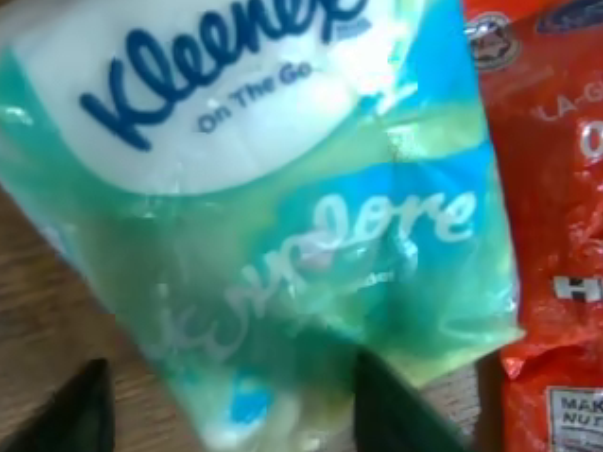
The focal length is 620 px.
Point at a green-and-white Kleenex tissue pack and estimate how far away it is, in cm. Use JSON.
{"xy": [237, 114], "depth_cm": 6.5}
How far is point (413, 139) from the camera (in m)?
0.07
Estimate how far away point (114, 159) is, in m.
0.07
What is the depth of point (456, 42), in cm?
7.0
